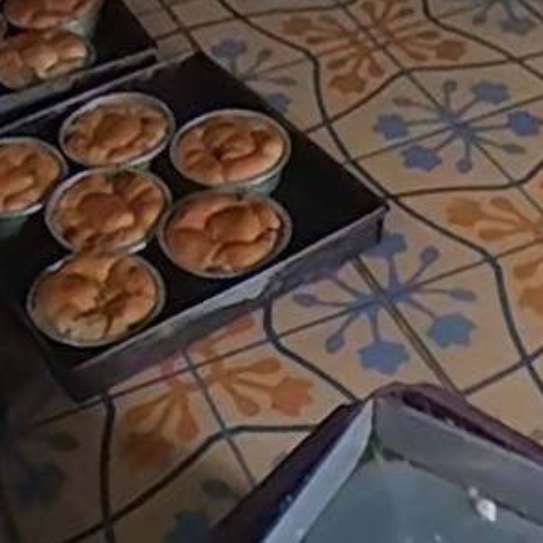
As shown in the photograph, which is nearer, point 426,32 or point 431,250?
point 431,250

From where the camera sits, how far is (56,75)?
60.00 inches

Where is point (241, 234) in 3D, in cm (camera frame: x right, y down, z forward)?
(-3.7, -4.4, 128.4)

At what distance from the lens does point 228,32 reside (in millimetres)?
1674

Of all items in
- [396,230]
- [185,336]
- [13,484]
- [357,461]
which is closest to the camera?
[357,461]

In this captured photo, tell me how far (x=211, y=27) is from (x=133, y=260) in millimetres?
570

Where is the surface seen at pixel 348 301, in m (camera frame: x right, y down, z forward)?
(0.091, 0.036, 1.271)

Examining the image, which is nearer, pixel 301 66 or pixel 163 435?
pixel 163 435

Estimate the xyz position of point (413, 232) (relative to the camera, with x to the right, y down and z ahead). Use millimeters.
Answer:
(176, -48, 1339)

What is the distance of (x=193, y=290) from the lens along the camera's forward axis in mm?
1235

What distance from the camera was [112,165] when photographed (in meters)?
1.39

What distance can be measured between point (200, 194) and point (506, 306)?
0.40 metres

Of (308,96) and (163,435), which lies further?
(308,96)

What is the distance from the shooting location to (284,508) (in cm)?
70.0

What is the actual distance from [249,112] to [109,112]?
0.19m

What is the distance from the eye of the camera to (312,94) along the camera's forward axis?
1566mm

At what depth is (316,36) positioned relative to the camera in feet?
5.45

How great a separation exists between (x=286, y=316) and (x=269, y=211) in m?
0.14

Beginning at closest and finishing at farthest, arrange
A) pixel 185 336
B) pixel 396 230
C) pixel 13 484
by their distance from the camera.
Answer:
pixel 13 484 → pixel 185 336 → pixel 396 230

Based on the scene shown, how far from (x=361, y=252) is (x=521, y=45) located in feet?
1.72

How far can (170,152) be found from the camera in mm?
1409

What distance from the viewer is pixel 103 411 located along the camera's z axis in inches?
45.88

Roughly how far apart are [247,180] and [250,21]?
415 mm
